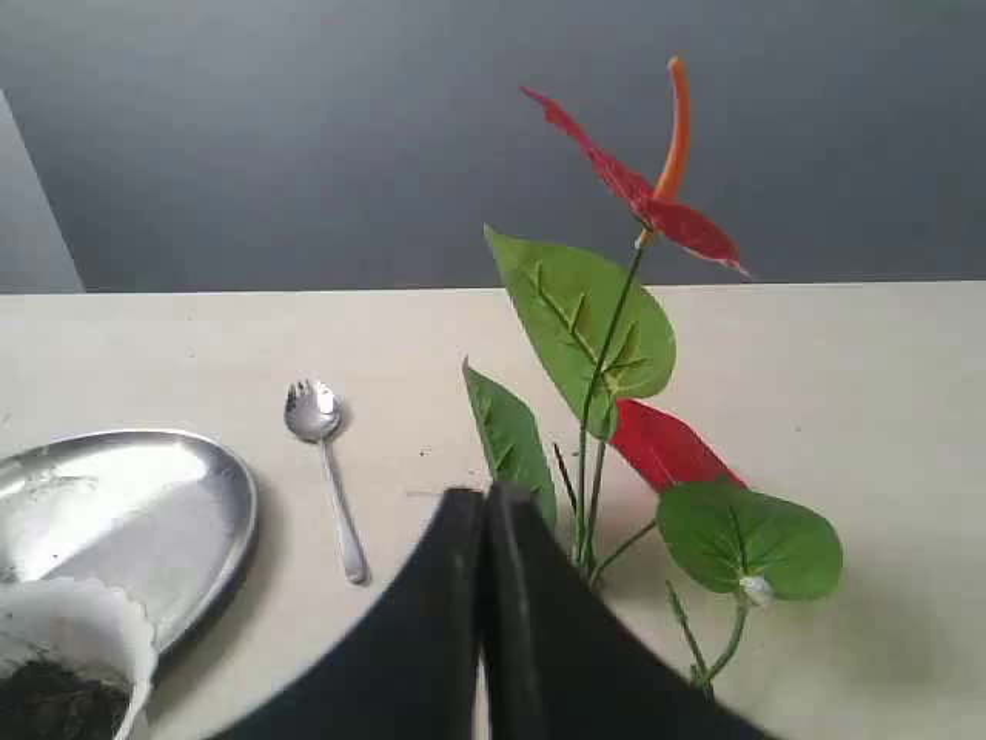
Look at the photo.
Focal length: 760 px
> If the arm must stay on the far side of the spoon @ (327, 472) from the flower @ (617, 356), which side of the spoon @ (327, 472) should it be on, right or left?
left
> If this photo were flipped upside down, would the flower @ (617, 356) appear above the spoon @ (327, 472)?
no
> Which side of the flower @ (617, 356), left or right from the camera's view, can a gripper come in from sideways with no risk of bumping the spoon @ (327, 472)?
right
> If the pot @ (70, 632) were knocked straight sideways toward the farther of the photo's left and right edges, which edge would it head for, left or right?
right
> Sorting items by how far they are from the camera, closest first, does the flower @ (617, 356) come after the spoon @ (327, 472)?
no
